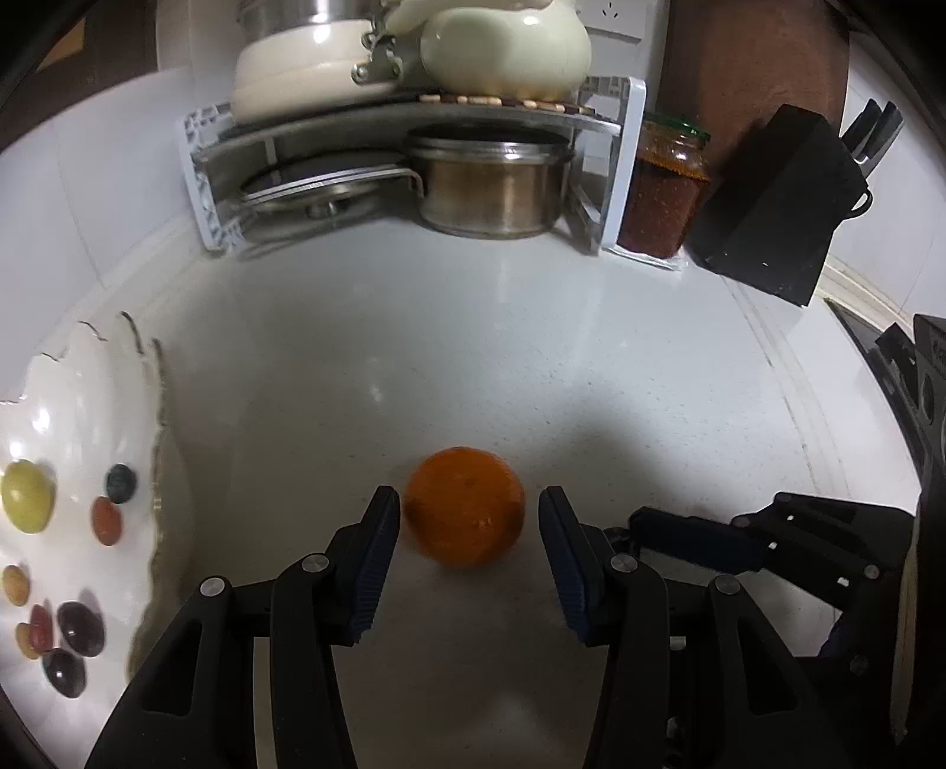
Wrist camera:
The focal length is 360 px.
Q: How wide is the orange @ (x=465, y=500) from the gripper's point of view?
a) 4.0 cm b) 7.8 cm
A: a
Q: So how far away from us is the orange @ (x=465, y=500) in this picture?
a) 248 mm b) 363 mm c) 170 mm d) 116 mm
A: d
